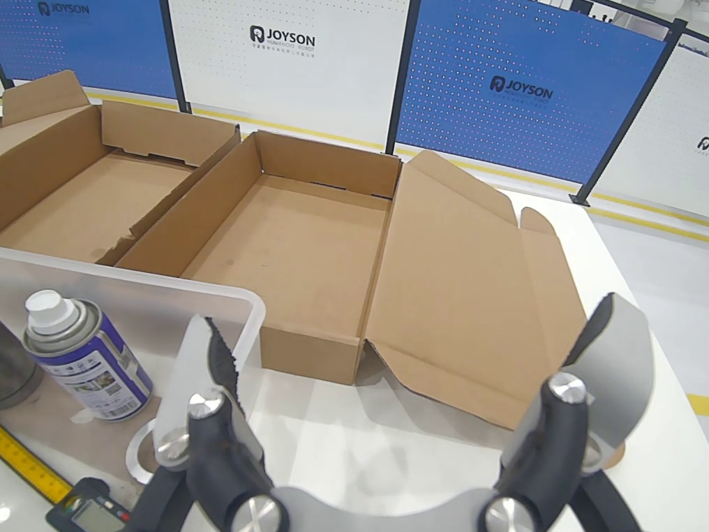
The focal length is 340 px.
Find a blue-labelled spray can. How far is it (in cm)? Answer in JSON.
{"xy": [86, 355], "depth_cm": 18.9}
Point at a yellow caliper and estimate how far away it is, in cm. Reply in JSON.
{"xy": [34, 476], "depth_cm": 20.2}
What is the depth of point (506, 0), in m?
1.713
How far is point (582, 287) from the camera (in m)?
0.447
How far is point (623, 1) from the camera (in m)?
2.197
